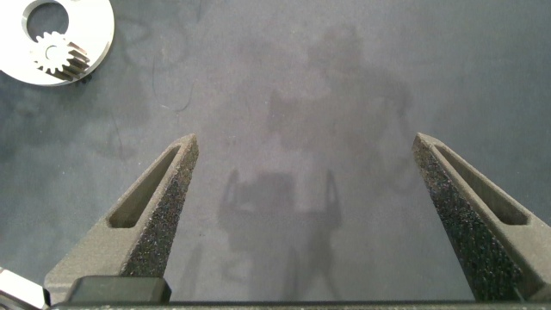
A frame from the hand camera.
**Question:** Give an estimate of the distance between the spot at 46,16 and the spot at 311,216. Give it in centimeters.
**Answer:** ~37.2 centimetres

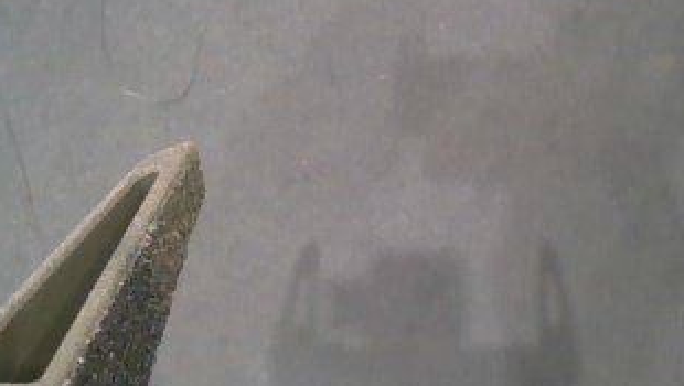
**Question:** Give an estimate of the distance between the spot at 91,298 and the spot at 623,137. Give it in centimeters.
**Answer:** ~27.7 centimetres

